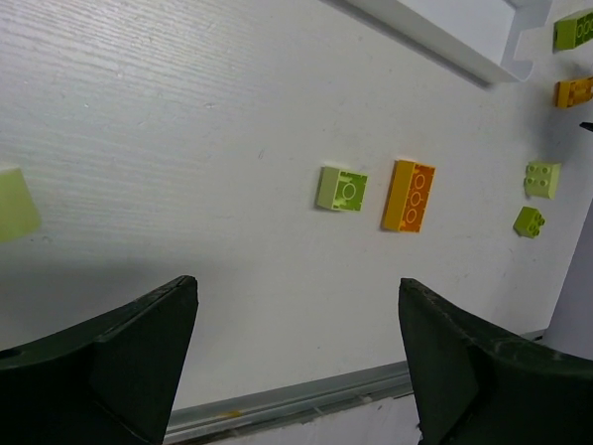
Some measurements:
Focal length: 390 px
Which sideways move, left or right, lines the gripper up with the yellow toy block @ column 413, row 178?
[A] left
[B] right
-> B
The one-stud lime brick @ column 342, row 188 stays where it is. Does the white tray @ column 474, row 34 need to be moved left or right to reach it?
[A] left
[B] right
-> A
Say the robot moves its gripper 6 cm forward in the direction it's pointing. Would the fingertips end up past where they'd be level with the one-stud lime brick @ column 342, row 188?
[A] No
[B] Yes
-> A
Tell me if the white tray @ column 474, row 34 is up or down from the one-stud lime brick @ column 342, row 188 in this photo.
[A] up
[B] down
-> A
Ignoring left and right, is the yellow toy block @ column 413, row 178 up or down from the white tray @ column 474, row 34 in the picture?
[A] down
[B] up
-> A
